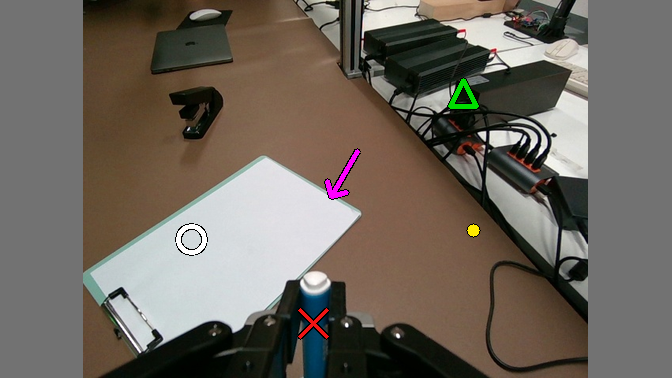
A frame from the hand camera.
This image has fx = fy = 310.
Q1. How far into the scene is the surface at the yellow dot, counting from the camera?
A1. 42.9cm

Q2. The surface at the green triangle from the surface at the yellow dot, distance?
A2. 29.8cm

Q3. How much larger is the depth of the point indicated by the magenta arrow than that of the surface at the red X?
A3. 32.4cm

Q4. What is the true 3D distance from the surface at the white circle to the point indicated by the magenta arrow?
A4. 21.0cm

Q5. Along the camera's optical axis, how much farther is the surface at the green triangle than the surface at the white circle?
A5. 16.8cm

